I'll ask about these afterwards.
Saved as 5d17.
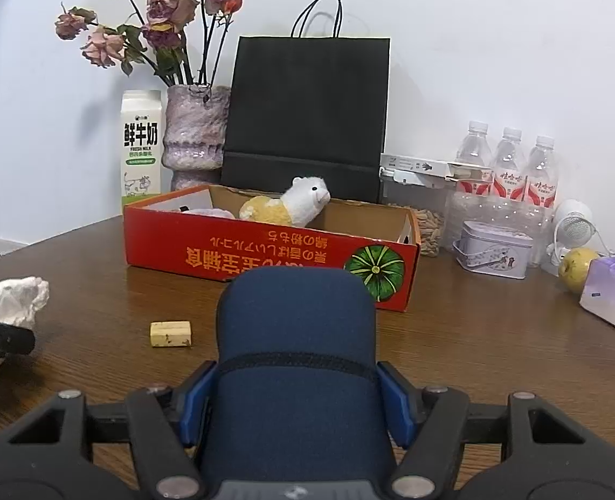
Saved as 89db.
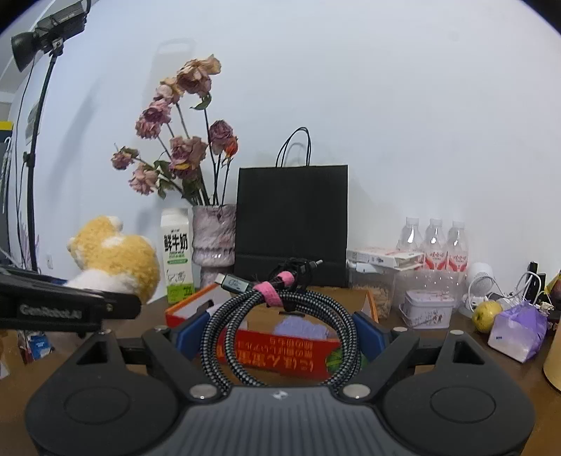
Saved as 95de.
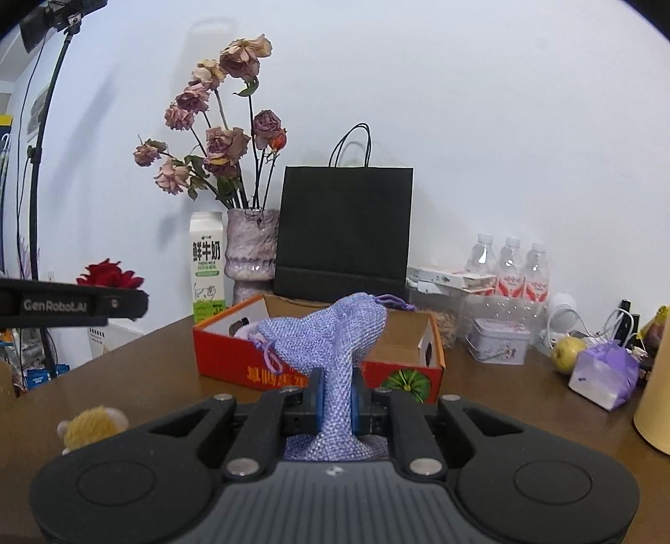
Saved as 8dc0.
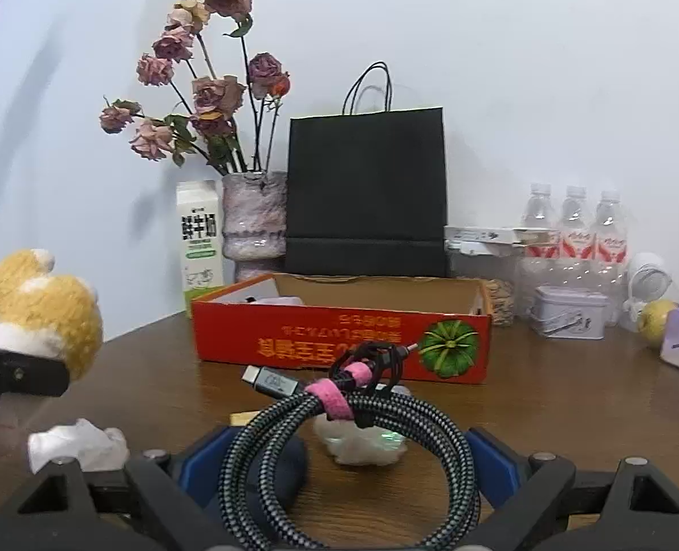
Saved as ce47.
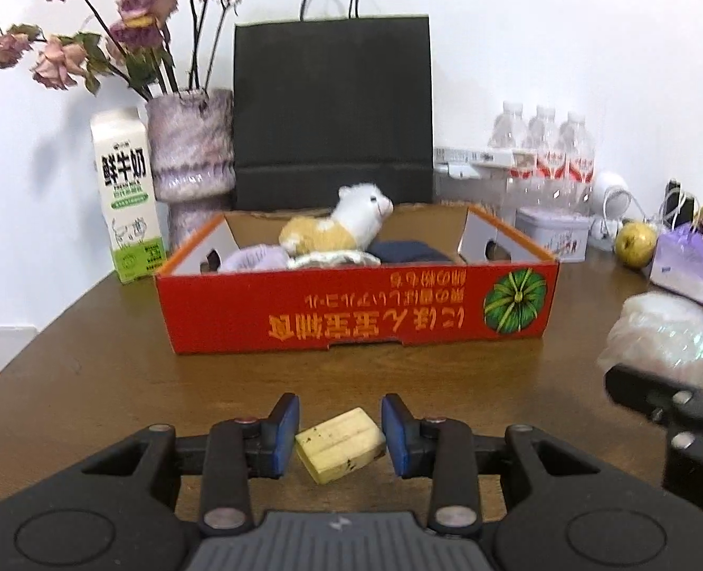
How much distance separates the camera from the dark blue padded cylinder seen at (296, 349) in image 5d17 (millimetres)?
~127mm
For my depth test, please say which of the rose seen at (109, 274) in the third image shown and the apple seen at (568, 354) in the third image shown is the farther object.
the apple
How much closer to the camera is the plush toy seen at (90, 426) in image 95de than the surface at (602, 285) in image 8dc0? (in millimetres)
433mm
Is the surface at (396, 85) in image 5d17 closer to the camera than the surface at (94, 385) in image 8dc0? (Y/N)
N
